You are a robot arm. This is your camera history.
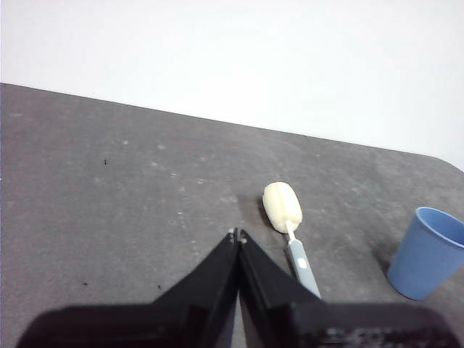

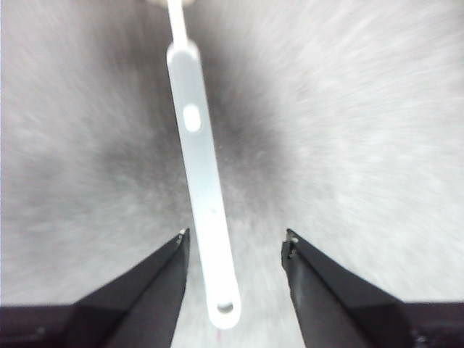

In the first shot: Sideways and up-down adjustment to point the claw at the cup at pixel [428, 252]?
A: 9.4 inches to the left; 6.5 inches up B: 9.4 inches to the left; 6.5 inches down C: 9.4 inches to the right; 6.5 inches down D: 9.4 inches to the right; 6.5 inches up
C
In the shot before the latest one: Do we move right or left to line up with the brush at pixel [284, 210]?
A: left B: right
B
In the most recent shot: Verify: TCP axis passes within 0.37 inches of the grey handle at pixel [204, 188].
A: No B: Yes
A
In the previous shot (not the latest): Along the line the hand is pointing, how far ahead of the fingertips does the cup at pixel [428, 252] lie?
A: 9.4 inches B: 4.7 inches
A
